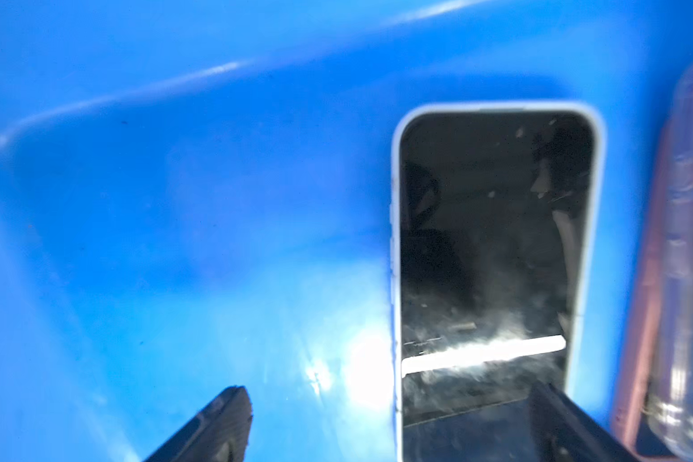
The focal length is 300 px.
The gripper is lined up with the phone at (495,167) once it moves 4.4 centimetres to the right and 5.5 centimetres up.
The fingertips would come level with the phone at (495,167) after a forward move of 4.6 centimetres.
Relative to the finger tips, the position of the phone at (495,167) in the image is higher.
